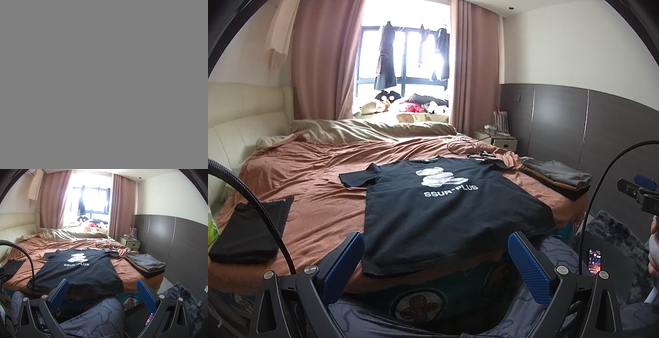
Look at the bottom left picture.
How far does the surface at 118,274 lie from the point of view of this shot? Measure in meters.
Answer: Approximately 0.52 m
I'm trying to figure out if the surface at 154,207 or the flat black printed T-shirt at 78,272 is closer to the camera. Which?
Answer: The flat black printed T-shirt at 78,272
Depth estimate for the surface at 144,249, please. Measure in meters.
Answer: Approximately 1.76 m
depth from camera for the surface at 115,228
Measure in meters.
Answer: Approximately 1.95 m
For this image, determine the depth of the surface at 104,260. Measure in meters.
Answer: Approximately 0.69 m
Determine the distance from the surface at 104,260 to the flat black printed T-shirt at 78,272. Measure in meters.
Answer: Approximately 0.26 m
Distance of the surface at 74,233 relative to the surface at 156,227? Measure in meters.
Answer: Approximately 1.66 m
